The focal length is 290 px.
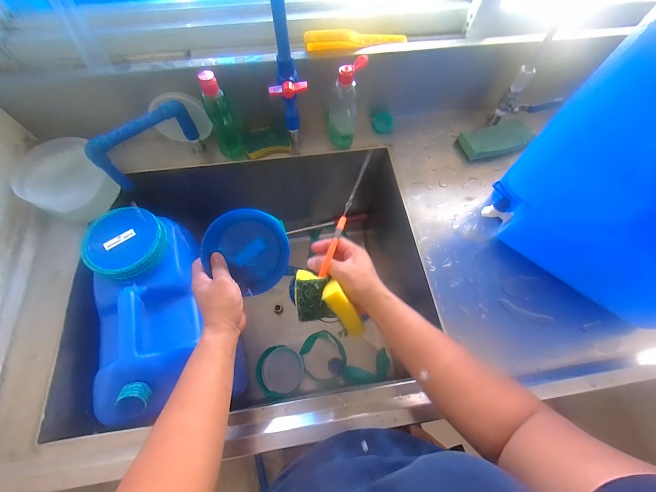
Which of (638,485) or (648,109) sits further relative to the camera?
(648,109)

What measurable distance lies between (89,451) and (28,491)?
6.9 cm

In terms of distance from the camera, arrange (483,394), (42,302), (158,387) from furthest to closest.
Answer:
(42,302) > (158,387) > (483,394)

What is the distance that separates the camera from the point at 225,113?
54.1 centimetres

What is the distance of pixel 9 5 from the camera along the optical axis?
51.3 cm

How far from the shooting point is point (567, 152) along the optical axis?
37.1cm

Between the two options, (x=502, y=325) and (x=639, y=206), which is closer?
(x=639, y=206)

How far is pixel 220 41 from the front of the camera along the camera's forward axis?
0.573m

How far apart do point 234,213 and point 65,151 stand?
39.6 centimetres

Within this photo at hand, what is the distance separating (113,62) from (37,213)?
310mm

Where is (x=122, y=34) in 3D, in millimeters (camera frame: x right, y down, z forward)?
(-365, -375, 520)

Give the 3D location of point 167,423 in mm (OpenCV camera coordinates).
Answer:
(-163, 179, 296)

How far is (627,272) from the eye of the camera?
0.387m

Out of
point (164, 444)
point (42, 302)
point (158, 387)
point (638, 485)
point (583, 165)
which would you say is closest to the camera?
point (638, 485)

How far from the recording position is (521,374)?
45.2 cm

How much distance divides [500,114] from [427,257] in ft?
1.244

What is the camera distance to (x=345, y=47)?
53.3cm

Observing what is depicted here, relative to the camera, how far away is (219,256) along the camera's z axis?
1.429ft

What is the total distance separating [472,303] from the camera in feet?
1.641

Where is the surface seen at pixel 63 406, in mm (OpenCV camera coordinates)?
(-391, 236, 433)

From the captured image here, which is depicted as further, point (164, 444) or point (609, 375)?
point (609, 375)

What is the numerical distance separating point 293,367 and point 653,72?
0.797 metres

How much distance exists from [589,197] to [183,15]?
0.718 metres
